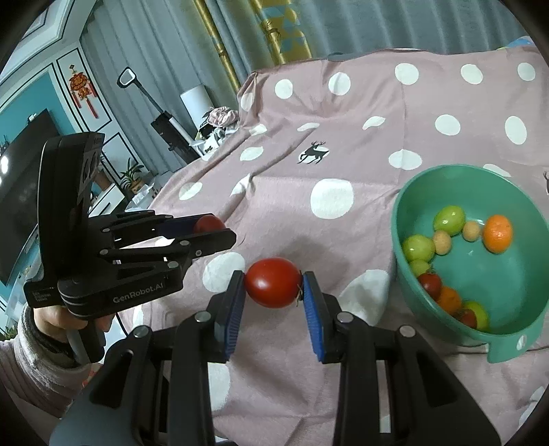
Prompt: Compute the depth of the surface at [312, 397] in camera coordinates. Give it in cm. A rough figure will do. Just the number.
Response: 12

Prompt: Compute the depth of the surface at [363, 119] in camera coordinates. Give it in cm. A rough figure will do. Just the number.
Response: 48

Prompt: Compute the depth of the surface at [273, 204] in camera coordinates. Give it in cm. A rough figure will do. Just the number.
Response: 36

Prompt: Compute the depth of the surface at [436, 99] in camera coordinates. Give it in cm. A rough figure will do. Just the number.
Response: 34

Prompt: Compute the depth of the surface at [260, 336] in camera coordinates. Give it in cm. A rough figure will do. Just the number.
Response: 20

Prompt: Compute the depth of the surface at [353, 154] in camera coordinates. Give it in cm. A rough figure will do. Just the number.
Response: 39

